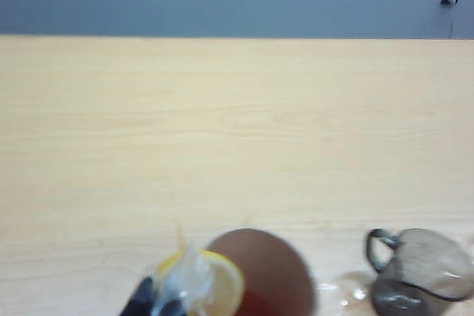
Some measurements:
From what the wrist cam shows, up or down to be dead-on the lemon slice at (220, 304)?
Down, in the image.
Please estimate how far the lemon slice at (220, 304) lies ahead of the gripper tips along its pointing axis.
100 mm from the fingertips.
State whether the lemon slice at (220, 304) appears left or right of the gripper.
Going by the photo, right.
